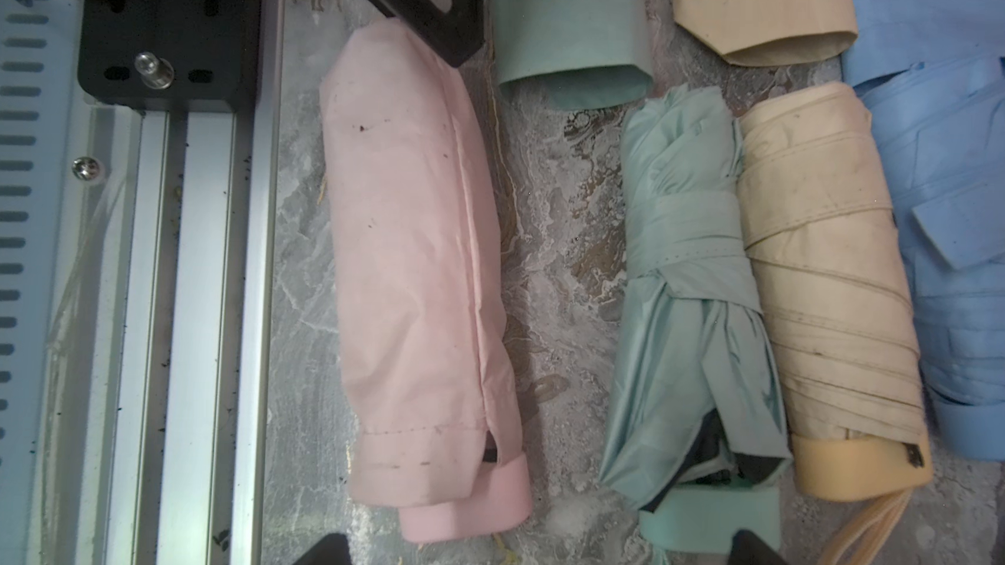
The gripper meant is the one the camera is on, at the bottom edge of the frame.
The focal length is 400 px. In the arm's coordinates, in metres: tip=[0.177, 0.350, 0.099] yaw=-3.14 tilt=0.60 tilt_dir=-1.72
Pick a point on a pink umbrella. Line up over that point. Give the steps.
Pink umbrella: at (475, 502)
Spot straight below the gripper: (519, 492)
Error right in the picture ≈ -0.017 m
Error up in the picture ≈ -0.003 m
Picture right, in the arm's axes = (cos(yaw), sin(yaw)) = (cos(-3.14), sin(-3.14)) = (-1.000, -0.002)
Picture up, in the arm's axes = (-sin(yaw), cos(yaw)) = (0.002, -1.000)
Move = error right × picture right + error up × picture up = -0.017 × (-1.000, -0.002) + (-0.003) × (0.002, -1.000) = (0.017, 0.003) m
Target = tip + move = (0.177, 0.350) + (0.017, 0.003) = (0.194, 0.353) m
Distance to move = √(0.017² + 0.003²) = 0.017 m
Lined up before the move (within 0.02 m)? 0.017 < 0.02, so yes
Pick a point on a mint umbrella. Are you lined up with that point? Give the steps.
Mint umbrella: at (689, 326)
Spot straight below the gripper: (519, 492)
Error right in the picture ≈ 0.060 m
Error up in the picture ≈ 0.058 m
Picture right, in the arm's axes = (cos(yaw), sin(yaw)) = (cos(-3.14), sin(-3.14)) = (-1.000, -0.002)
Picture up, in the arm's axes = (-sin(yaw), cos(yaw)) = (0.002, -1.000)
Move = error right × picture right + error up × picture up = 0.060 × (-1.000, -0.002) + 0.058 × (0.002, -1.000) = (-0.060, -0.058) m
Target = tip + move = (0.177, 0.350) + (-0.060, -0.058) = (0.117, 0.292) m
Distance to move = √((-0.060)² + (-0.058)²) = 0.083 m
Lined up (within 0.02 m)? 0.083 ≥ 0.02, so no
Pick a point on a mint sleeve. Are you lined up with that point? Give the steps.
Mint sleeve: at (568, 45)
Spot straight below the gripper: (519, 492)
Error right in the picture ≈ 0.017 m
Error up in the picture ≈ 0.167 m
Picture right, in the arm's axes = (cos(yaw), sin(yaw)) = (cos(-3.14), sin(-3.14)) = (-1.000, -0.002)
Picture up, in the arm's axes = (-sin(yaw), cos(yaw)) = (0.002, -1.000)
Move = error right × picture right + error up × picture up = 0.017 × (-1.000, -0.002) + 0.167 × (0.002, -1.000) = (-0.017, -0.167) m
Target = tip + move = (0.177, 0.350) + (-0.017, -0.167) = (0.160, 0.183) m
Distance to move = √((-0.017)² + (-0.167)²) = 0.168 m
Lined up (within 0.02 m)? 0.168 ≥ 0.02, so no
